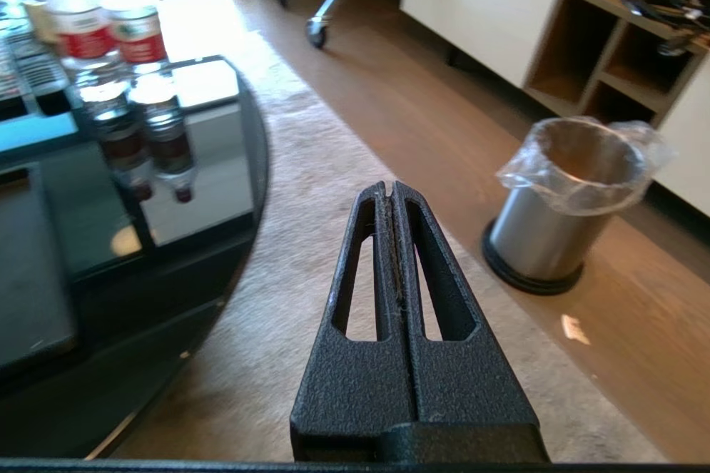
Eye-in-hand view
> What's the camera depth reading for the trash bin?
0.761 metres.
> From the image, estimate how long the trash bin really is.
0.375 metres.
